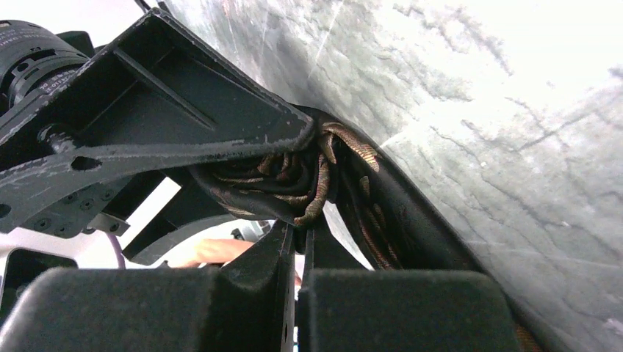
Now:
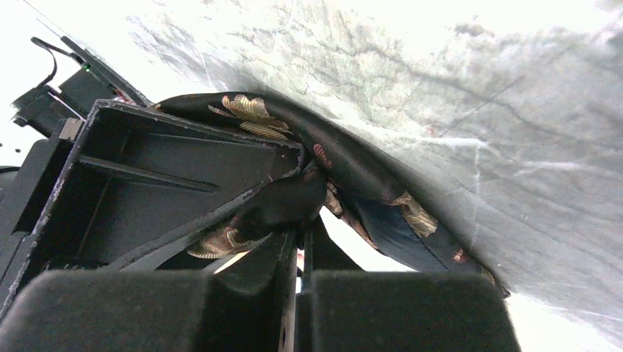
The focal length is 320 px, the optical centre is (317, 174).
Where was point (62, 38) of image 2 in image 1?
[158, 2]
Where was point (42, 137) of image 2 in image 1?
hidden
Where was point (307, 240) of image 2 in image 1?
on the gripper
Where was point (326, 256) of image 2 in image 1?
on the gripper
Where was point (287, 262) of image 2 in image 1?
on the gripper
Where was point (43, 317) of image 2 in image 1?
on the gripper
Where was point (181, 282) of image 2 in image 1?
on the gripper
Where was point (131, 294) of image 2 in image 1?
on the gripper
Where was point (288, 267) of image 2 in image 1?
on the gripper
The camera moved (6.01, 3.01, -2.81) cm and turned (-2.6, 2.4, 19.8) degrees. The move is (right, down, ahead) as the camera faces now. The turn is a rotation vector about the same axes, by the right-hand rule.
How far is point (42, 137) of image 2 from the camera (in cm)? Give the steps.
Same point in image 1: hidden, so can't triangulate
Depth by eye: about 45.3 cm
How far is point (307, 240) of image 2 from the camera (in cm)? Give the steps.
Same point in image 1: it moves with the camera, so can't triangulate
Depth by eye: about 10.0 cm
